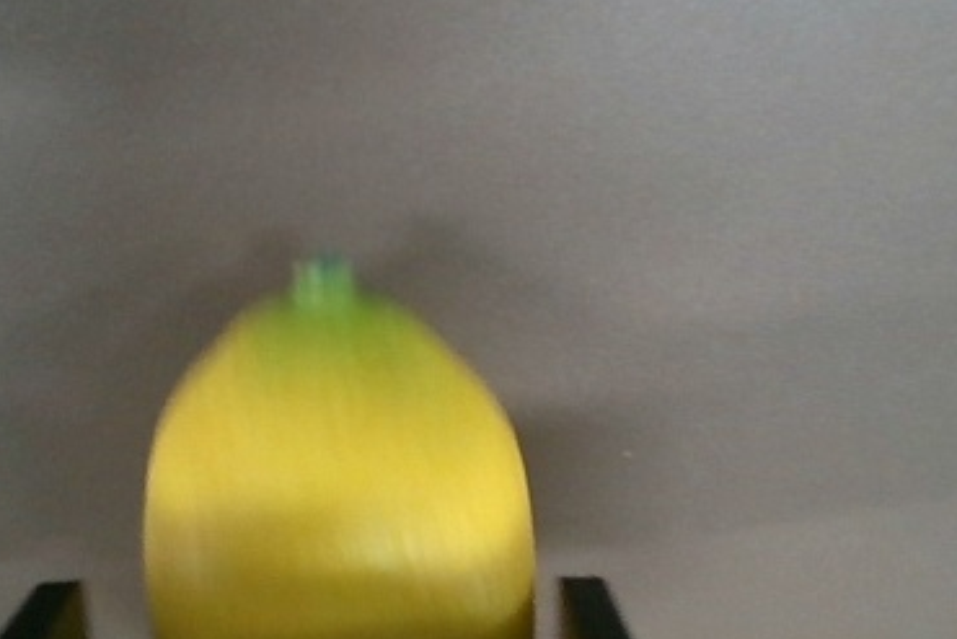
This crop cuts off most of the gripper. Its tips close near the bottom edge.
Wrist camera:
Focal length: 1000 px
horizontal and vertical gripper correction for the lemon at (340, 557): 0.4 cm to the right and 2.4 cm up
